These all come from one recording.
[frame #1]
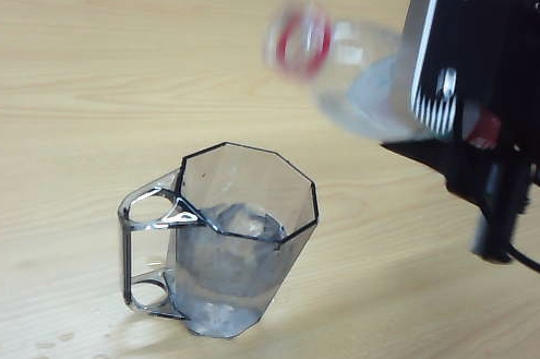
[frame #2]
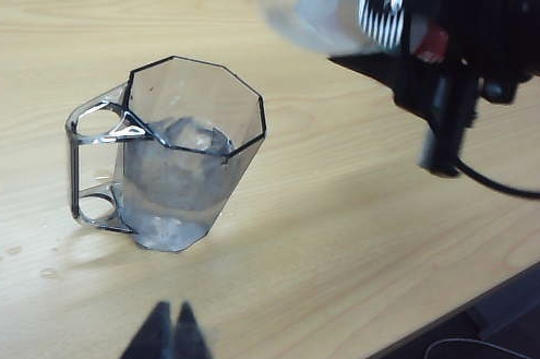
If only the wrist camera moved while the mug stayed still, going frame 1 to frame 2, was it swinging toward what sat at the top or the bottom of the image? the bottom
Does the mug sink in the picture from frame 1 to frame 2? no
